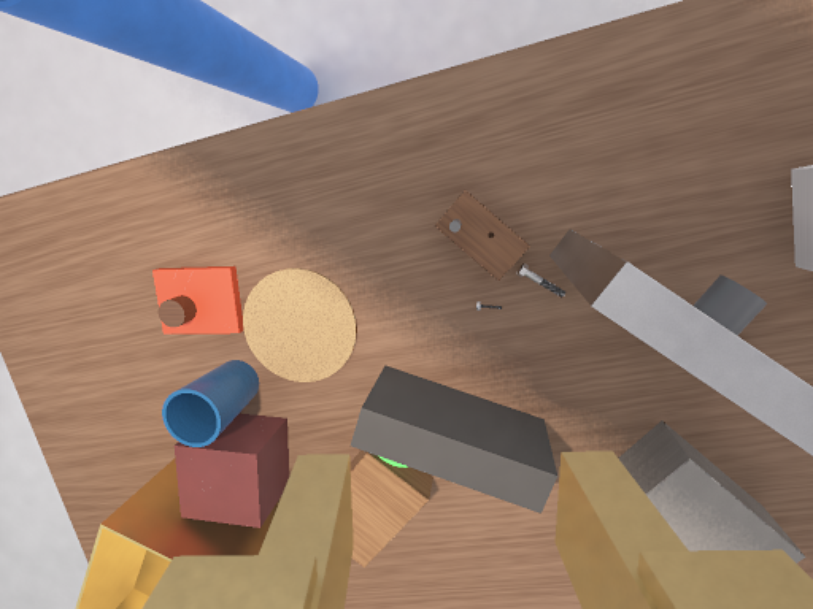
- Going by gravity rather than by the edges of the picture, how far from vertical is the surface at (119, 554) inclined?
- ~0°
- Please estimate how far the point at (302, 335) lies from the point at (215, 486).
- ~13.9 centimetres
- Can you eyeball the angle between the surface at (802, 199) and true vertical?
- ~0°
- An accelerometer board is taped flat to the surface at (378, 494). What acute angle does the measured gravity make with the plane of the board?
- ~90°
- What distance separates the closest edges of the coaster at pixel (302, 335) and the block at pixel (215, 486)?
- ~3.9 centimetres
